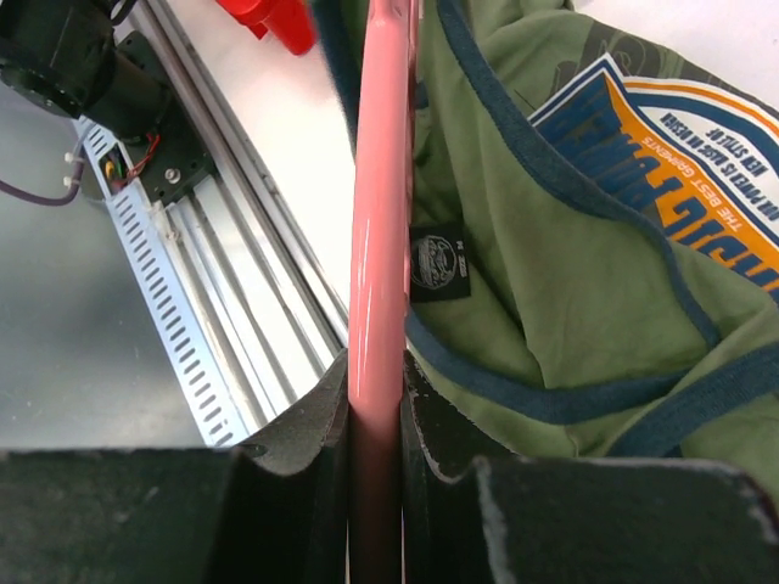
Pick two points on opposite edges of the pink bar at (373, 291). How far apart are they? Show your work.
Real size ~ 1.2 cm
Endpoints: (350, 291), (405, 292)
Apparent size = sqrt((405 - 350)**2 + (292 - 291)**2) = 55 px
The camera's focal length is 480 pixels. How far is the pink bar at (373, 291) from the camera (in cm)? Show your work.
Depth = focal length * real size / apparent size = 480 * 1.2 / 55 = 10.5 cm
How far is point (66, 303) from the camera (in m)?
0.455
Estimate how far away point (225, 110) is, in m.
0.432
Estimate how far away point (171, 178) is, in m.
0.417
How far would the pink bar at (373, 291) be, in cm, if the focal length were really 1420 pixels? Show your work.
Depth = focal length * real size / apparent size = 1420 * 1.2 / 55 = 31.0 cm
